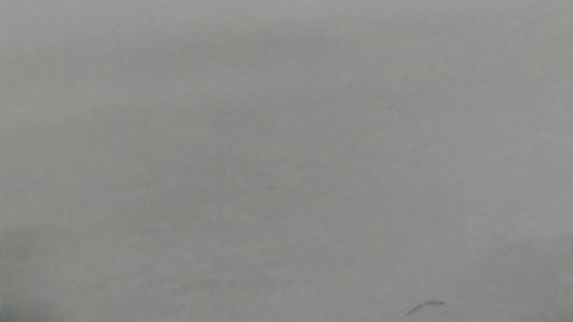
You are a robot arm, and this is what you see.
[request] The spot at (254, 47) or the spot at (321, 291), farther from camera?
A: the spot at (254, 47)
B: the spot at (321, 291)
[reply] A
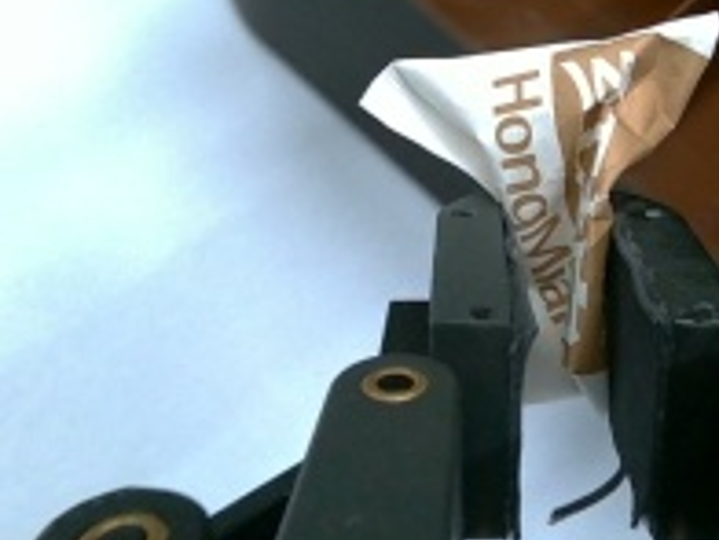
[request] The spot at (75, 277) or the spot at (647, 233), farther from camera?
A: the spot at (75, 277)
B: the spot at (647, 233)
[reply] A
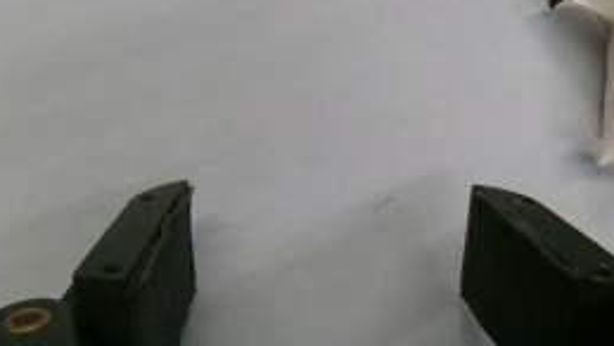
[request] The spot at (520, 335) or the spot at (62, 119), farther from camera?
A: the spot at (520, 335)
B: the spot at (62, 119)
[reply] B
